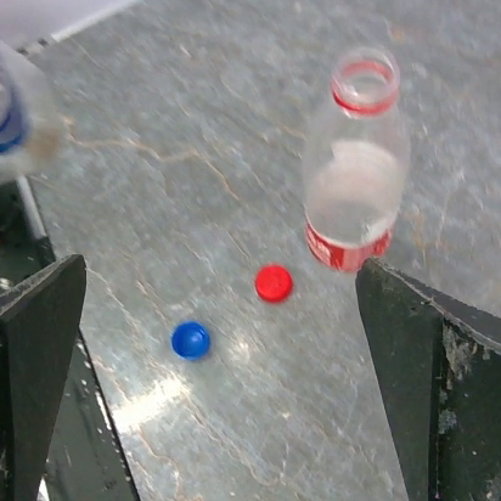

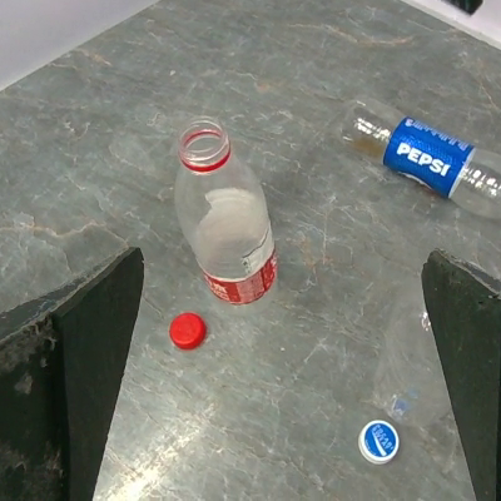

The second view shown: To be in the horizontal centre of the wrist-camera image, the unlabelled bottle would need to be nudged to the left.
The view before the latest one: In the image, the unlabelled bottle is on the right.
